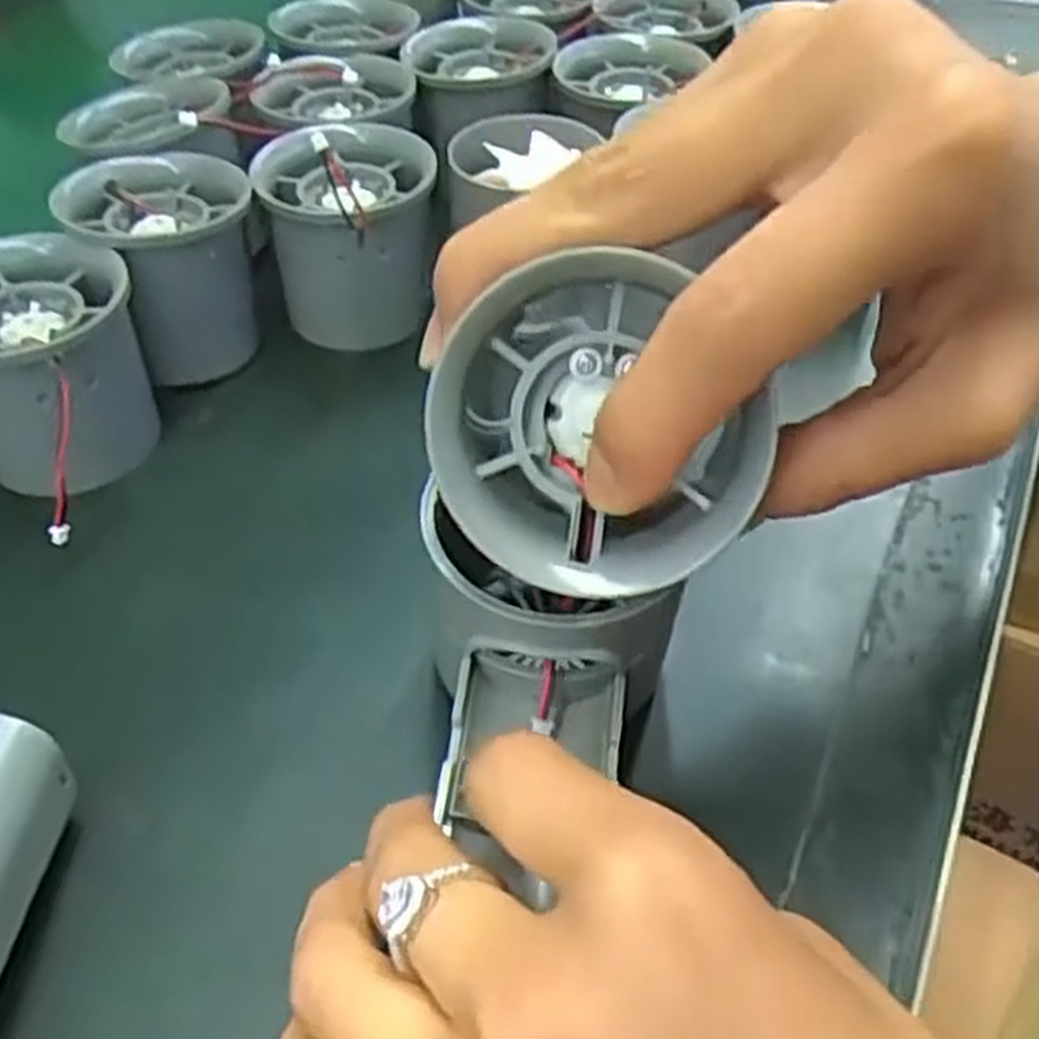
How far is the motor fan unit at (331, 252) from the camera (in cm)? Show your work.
Edges: (343, 123), (343, 351)
Real span ≈ 7.3 cm
Span in pixels = 351 − 123 = 228 px
Focal length ≈ 1080 px
Depth = focal length × real span ÷ span in pixels = 1080 × 7.3 ÷ 228 = 34.6 cm
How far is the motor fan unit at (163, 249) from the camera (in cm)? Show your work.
Edges: (167, 152), (167, 387)
Real span ≈ 7.2 cm
Span in pixels = 387 − 152 = 235 px
Depth = focal length × real span ÷ span in pixels = 1080 × 7.2 ÷ 235 = 33.1 cm
